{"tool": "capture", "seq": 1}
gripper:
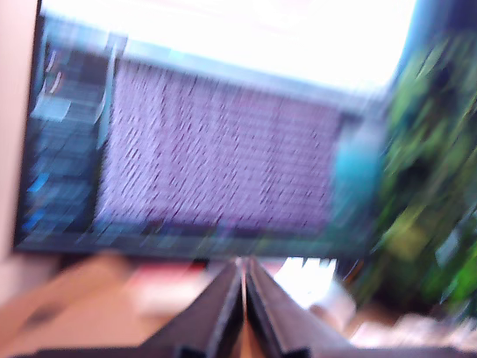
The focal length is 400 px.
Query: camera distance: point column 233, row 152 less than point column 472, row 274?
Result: yes
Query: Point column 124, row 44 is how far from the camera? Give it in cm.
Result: 51.1
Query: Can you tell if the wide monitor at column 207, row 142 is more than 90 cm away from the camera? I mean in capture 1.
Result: no
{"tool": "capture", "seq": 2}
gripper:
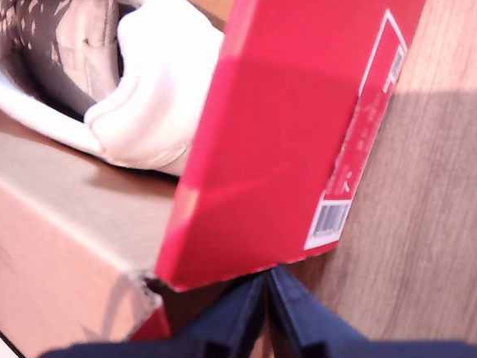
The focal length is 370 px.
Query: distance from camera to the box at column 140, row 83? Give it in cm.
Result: 13.5
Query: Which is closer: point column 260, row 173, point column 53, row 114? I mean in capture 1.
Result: point column 53, row 114
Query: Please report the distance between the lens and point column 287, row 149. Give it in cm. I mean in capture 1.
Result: 60.1
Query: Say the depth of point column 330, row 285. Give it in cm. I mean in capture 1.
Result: 78.0
